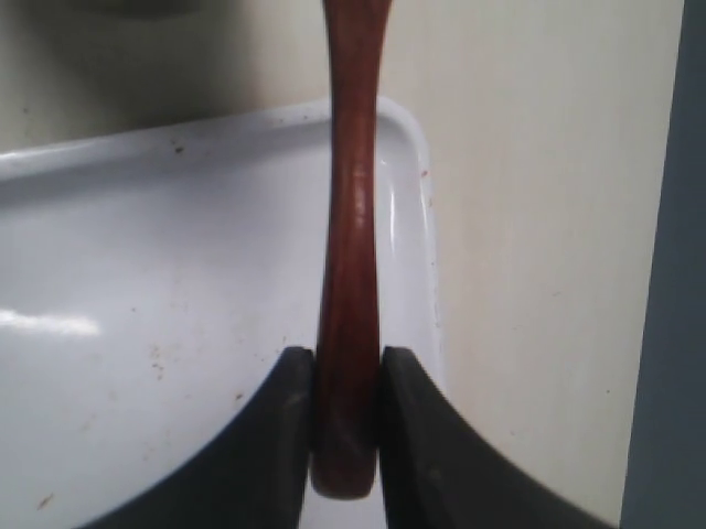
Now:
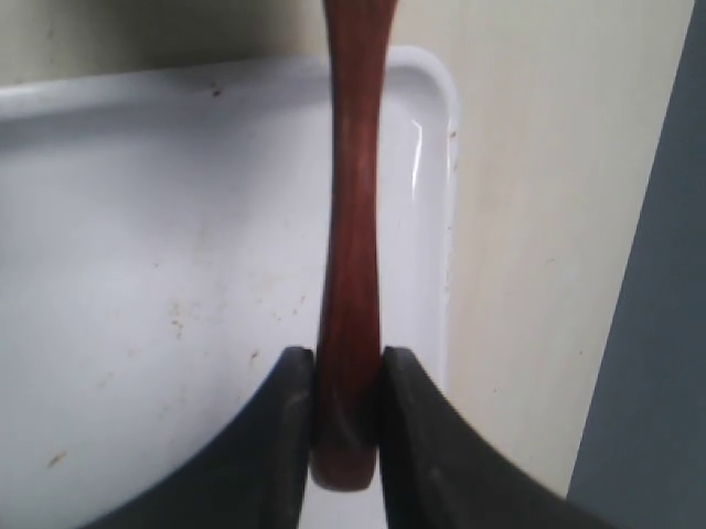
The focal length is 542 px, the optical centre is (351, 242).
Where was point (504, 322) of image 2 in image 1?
[512, 360]
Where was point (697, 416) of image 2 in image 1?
out of view
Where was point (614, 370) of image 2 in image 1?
[650, 411]
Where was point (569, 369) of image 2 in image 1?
[597, 411]
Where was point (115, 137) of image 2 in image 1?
[88, 194]
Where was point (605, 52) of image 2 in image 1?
[584, 87]
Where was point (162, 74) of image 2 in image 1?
[127, 136]
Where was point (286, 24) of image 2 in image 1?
[246, 86]
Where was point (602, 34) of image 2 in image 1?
[579, 71]
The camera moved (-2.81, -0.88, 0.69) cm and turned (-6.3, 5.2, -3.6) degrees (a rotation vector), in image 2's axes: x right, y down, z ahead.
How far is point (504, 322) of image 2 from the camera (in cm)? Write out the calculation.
Same point in image 1: (512, 360)
Lens distortion: small
Corrected for the turn = (512, 360) rotated by (6.3, -5.2, 3.6) degrees = (452, 305)
Disparity in x = 452 - 504 = -52 px
Pixels from centre = 452 - 351 = 101 px
Depth = (focal length * move right - pixels from centre * move ahead) / disparity = (542 * (-2.81) - 101 * 0.69) / (-52) = (-1523.02 - 69.69) / (-52) = -1592.71 / (-52) = 30.6 cm
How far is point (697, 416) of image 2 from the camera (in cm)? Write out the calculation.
Same point in image 1: out of view, so can't triangulate
Estimated depth ~ 36.0 cm
